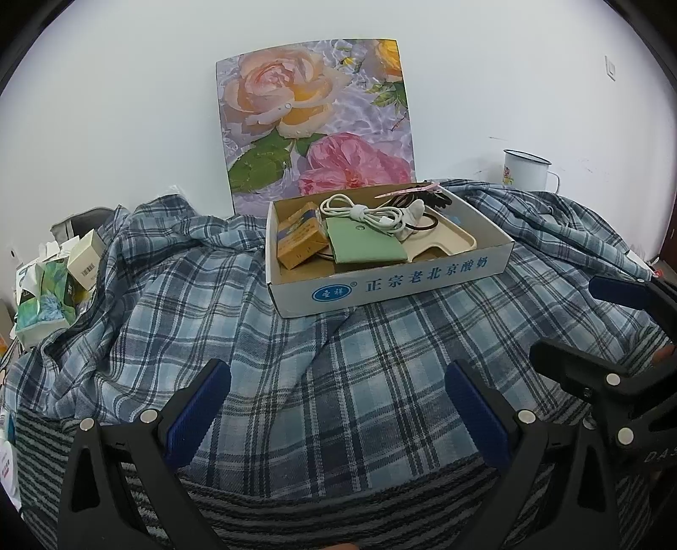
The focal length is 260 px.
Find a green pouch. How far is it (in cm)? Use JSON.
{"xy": [363, 248], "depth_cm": 24.6}
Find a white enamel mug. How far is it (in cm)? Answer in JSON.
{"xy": [527, 169], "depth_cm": 34.7}
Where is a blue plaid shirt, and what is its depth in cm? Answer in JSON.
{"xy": [330, 380], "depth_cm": 16.8}
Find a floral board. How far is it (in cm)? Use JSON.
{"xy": [317, 123], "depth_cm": 33.4}
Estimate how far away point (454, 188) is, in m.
0.349
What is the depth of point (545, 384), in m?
0.135
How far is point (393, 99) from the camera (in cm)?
32.5
